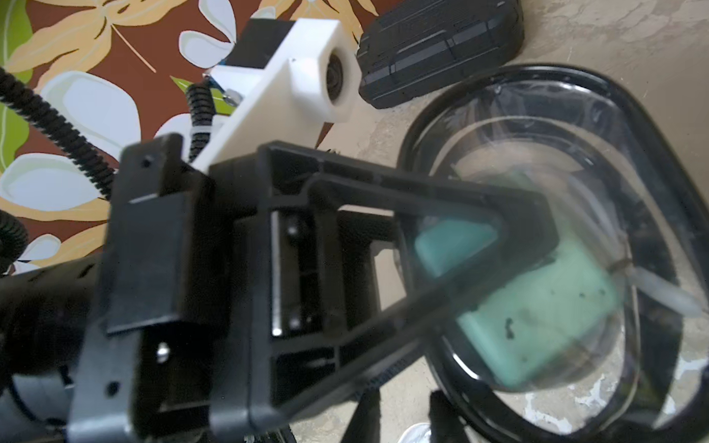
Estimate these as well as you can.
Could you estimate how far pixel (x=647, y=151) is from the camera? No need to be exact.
82mm
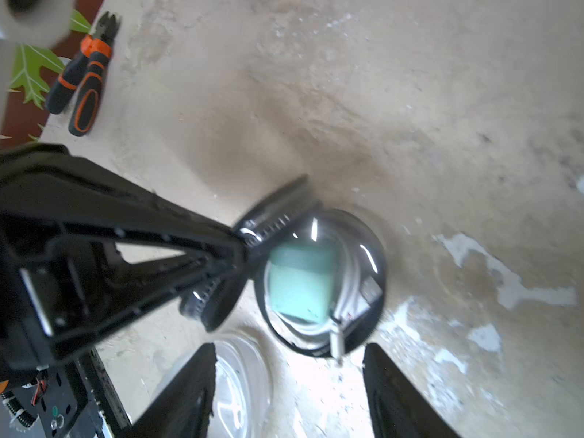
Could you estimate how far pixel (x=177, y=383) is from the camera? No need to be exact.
72mm
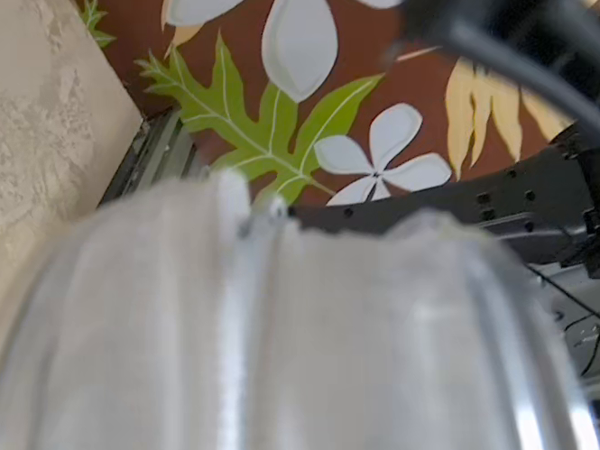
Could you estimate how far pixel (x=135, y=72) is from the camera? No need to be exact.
675mm
